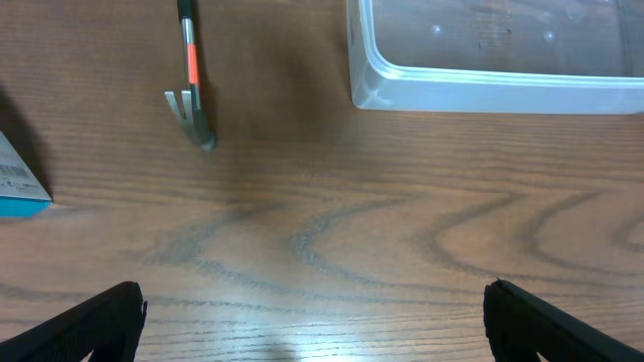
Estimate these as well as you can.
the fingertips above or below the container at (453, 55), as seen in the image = below
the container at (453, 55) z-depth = 31 cm
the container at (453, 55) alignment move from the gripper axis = right 12 cm, then up 4 cm
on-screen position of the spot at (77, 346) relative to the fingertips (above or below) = below
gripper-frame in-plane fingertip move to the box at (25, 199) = left 20 cm, then down 4 cm
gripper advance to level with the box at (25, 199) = 12 cm
